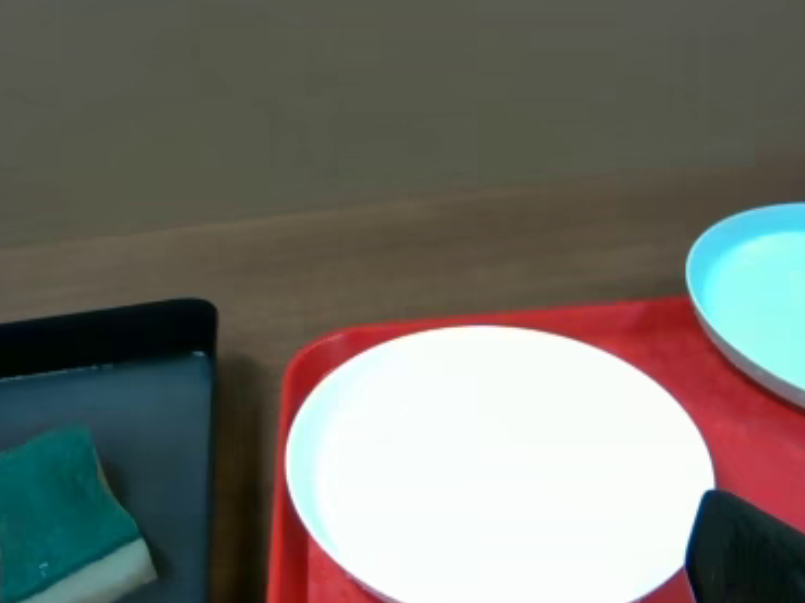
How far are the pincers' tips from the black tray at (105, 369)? About 36.1 cm.
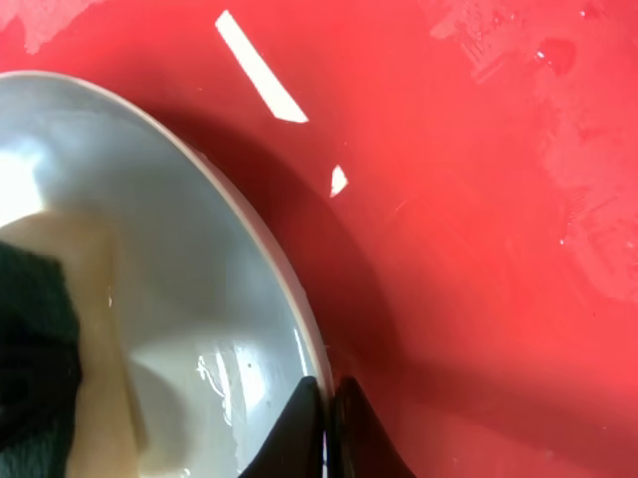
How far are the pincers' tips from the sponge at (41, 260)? About 8.8 cm.
